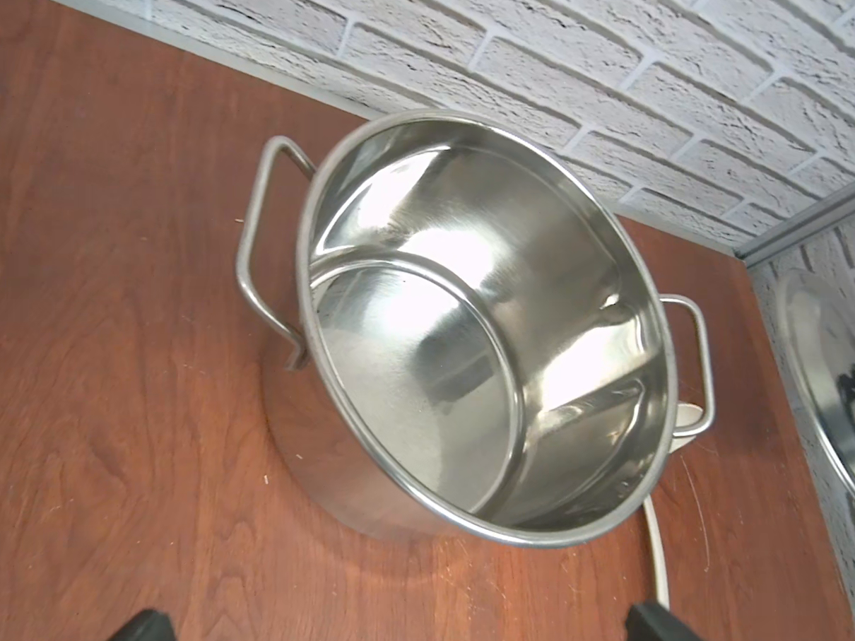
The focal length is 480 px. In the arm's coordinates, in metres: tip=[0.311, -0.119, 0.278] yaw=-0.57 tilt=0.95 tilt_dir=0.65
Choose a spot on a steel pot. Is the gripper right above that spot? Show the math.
Steel pot: pixel (472, 393)
Going straight down, the gripper lands at: (232, 580)
Error right in the picture ≈ 0.192 m
Error up in the picture ≈ 0.144 m
Picture right, in the arm's axes = (cos(yaw), sin(yaw)) = (cos(-0.57), sin(-0.57)) = (0.842, -0.540)
Picture up, in the arm's axes = (-sin(yaw), cos(yaw)) = (0.540, 0.842)
Move = error right × picture right + error up × picture up = 0.192 × (0.842, -0.540) + 0.144 × (0.540, 0.842) = (0.239, 0.018) m
New position = tip + move = (0.311, -0.119) + (0.239, 0.018) = (0.550, -0.101) m
Length of the move = √(0.239² + 0.018²) = 0.240 m
Lined up (within 0.02 m)? 0.240 ≥ 0.02, so no
